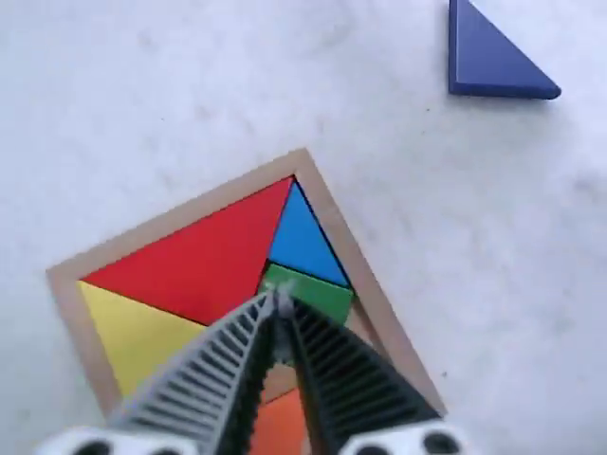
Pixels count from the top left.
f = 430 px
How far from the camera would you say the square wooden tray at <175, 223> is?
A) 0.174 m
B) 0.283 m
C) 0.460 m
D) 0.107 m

A)

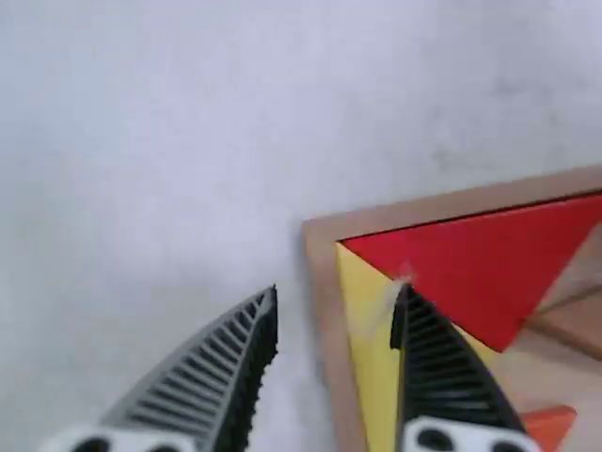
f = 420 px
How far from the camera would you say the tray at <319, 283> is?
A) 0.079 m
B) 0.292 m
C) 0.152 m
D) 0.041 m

C)

